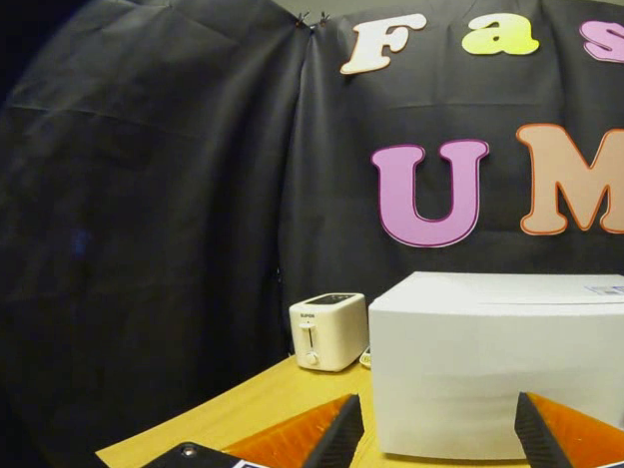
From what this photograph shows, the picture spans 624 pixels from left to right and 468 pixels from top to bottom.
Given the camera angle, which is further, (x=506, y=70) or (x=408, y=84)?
(x=408, y=84)

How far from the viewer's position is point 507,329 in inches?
9.29

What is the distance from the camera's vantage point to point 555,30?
0.566 m

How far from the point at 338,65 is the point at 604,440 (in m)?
1.201

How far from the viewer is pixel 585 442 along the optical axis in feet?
0.184

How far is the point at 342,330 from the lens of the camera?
664 mm

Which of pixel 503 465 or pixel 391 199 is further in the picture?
pixel 391 199

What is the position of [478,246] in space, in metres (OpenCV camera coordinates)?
(0.378, 0.031, 0.655)

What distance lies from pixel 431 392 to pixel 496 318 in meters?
0.112

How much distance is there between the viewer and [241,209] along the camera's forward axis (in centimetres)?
86.0

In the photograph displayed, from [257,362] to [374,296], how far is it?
400 millimetres

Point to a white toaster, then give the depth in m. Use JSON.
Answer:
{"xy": [328, 330], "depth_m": 0.639}

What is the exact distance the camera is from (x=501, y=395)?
23.3 centimetres

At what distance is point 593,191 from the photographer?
0.496 m

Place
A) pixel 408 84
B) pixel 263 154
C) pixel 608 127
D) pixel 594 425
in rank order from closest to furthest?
1. pixel 594 425
2. pixel 608 127
3. pixel 408 84
4. pixel 263 154

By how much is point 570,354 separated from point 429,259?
53.6cm

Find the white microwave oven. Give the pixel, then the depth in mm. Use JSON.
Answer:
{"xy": [533, 362], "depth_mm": 220}

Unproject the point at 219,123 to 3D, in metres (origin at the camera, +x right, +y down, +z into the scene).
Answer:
(-0.275, -0.328, 0.795)

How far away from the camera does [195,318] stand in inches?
27.73
